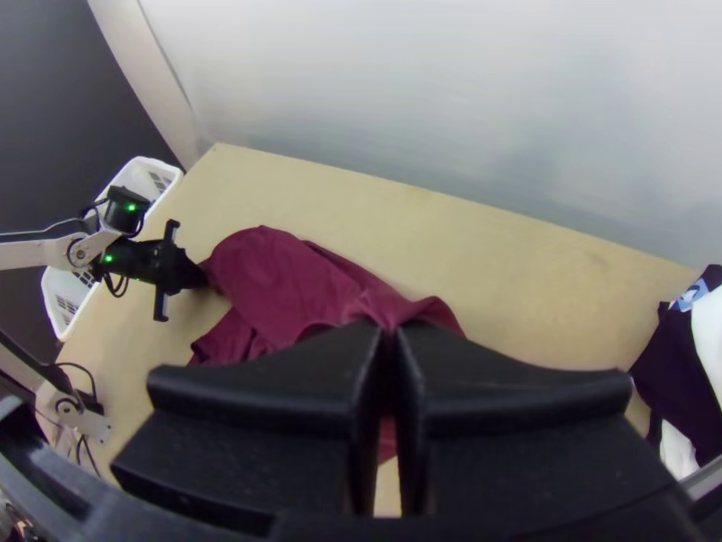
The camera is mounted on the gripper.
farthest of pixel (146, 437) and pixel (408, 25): pixel (408, 25)
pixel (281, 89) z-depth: 72 cm
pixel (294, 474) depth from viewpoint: 4 cm
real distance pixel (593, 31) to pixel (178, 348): 78 cm
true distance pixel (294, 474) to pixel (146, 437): 2 cm
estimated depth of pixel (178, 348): 51 cm
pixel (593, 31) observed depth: 29 cm
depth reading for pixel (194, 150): 136 cm
